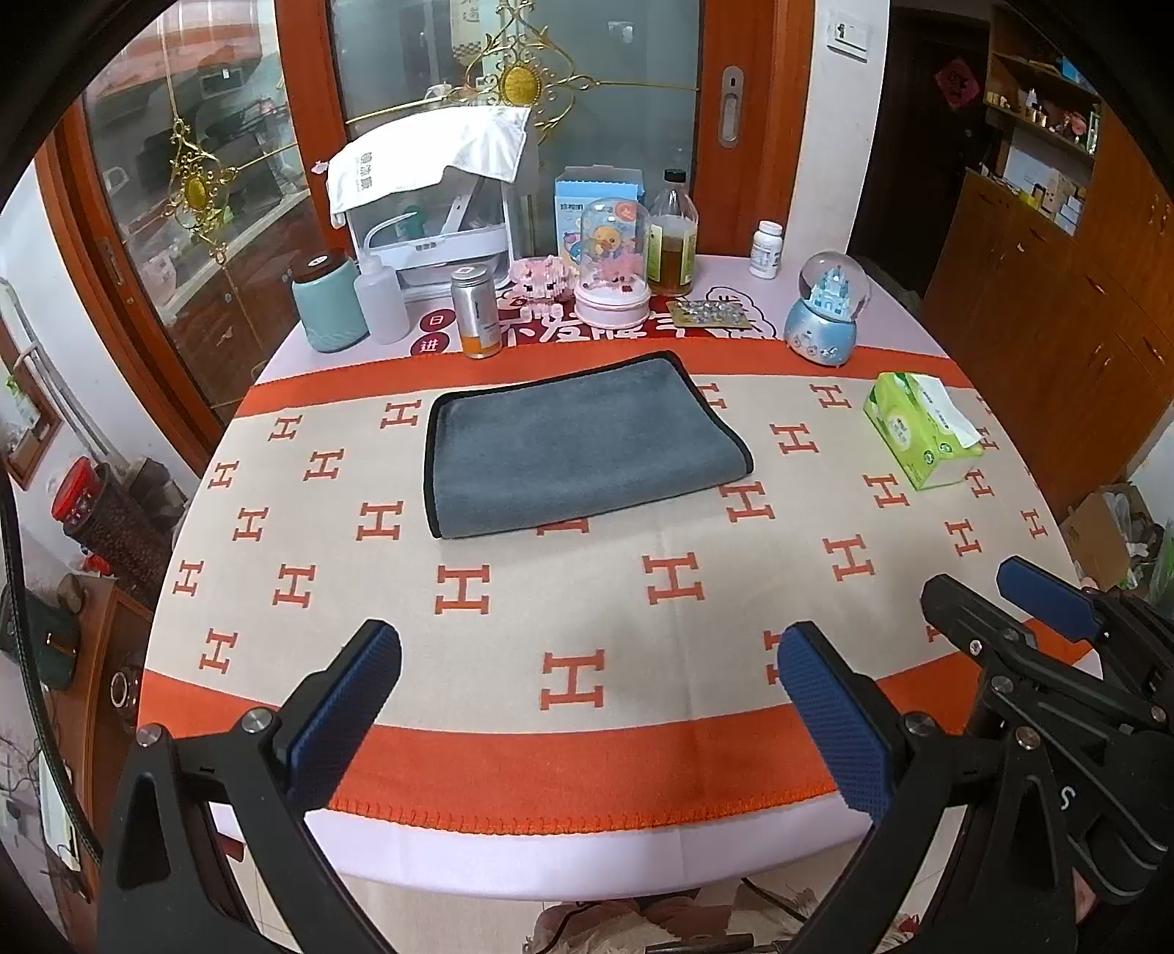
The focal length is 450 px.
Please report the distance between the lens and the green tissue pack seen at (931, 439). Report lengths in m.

Roughly 0.380 meters

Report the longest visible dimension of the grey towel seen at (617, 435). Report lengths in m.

Roughly 0.296 meters

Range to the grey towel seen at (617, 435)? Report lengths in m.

Roughly 0.446 meters

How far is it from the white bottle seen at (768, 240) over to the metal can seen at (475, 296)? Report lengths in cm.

Roughly 50.7 centimeters

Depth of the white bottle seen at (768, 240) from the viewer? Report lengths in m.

Roughly 0.632 meters

